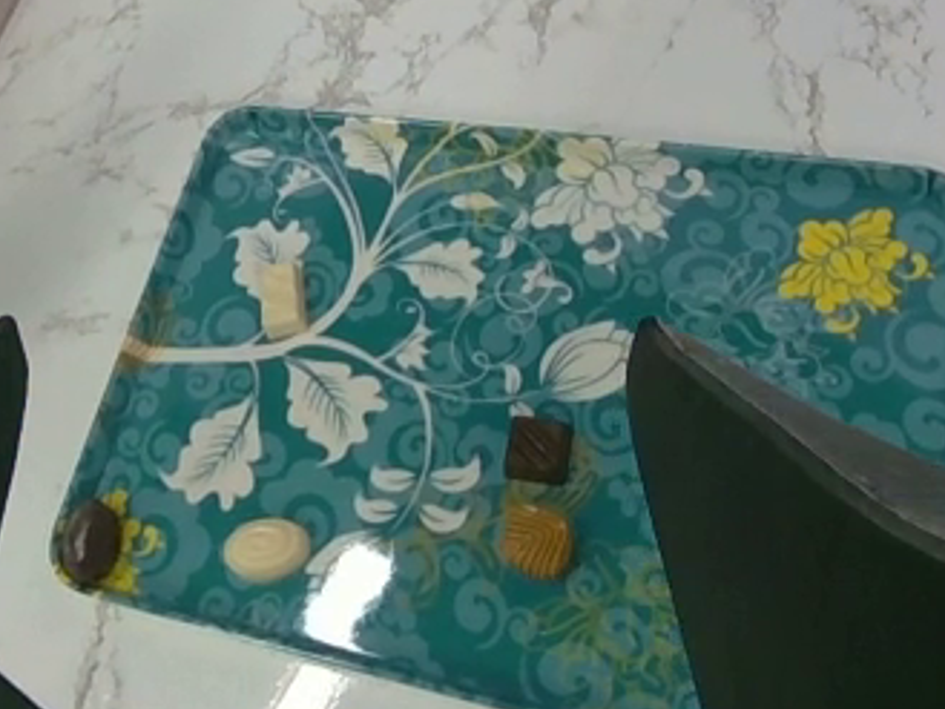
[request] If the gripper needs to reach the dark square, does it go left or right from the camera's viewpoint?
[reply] Right
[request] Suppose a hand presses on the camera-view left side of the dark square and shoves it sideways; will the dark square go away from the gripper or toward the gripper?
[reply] Away from the gripper
